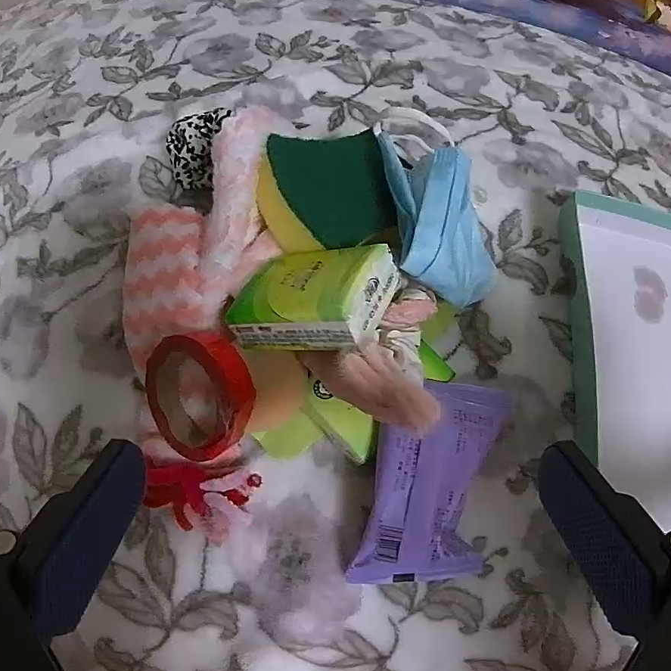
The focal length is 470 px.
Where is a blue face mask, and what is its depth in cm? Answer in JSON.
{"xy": [444, 253], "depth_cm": 20.6}
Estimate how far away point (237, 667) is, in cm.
17.0
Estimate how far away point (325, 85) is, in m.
0.342
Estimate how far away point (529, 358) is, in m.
0.248
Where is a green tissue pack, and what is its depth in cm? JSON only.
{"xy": [309, 301], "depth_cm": 18.1}
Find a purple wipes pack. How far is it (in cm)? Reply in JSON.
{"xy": [423, 476], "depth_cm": 18.6}
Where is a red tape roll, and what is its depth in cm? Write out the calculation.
Pixel: (209, 349)
Edge pixels: (179, 334), (222, 453)
Size in the image = √((222 - 179)² + (453 - 334)²) = 127 px
Actual size ≈ 5.4 cm
Distance from the camera = focal length × actual size / size in the image = 470 × 5.4 / 127 = 20.0 cm
